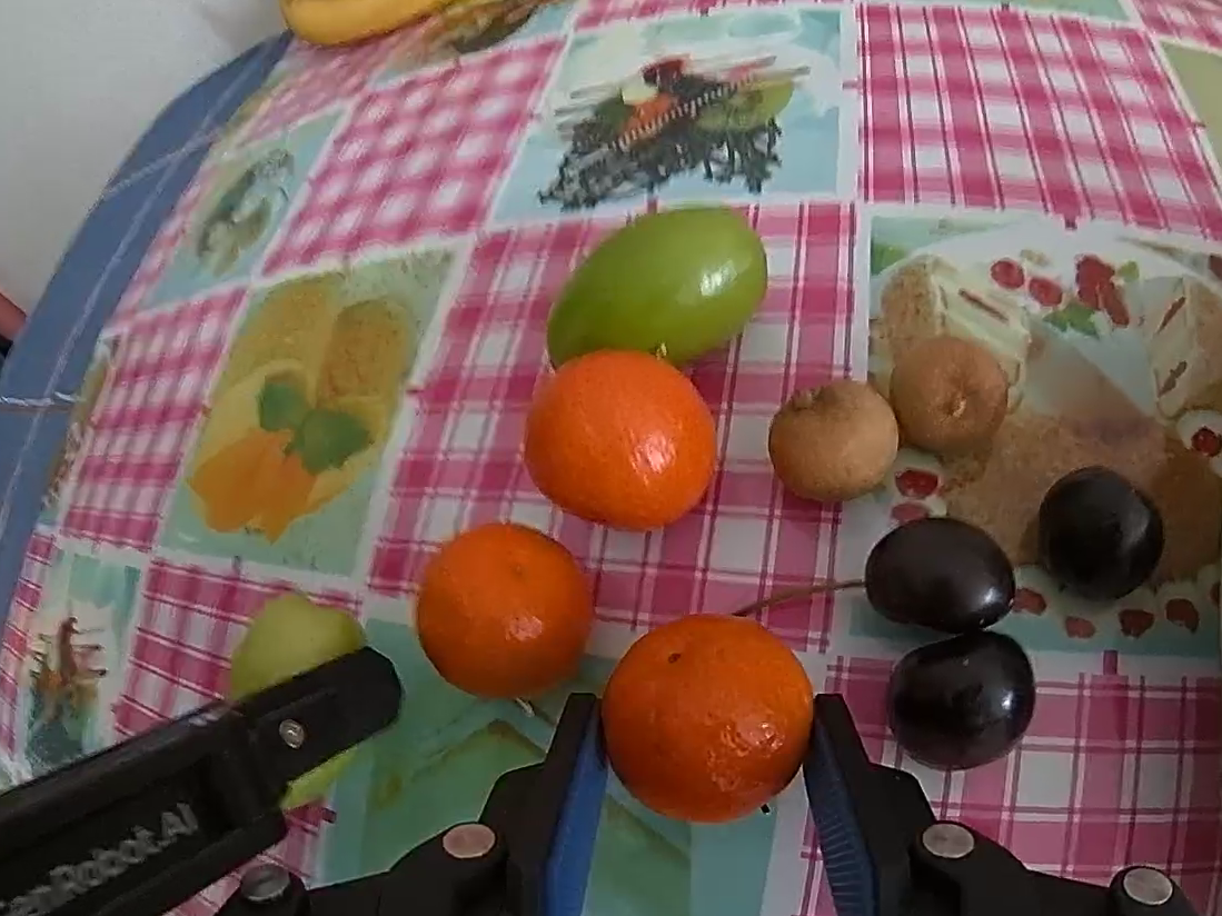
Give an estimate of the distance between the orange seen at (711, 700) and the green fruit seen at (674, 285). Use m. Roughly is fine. 0.09 m
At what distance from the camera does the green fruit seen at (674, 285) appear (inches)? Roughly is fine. 6 in
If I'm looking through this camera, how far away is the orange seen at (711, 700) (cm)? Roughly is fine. 11 cm
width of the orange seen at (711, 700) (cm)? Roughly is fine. 4 cm
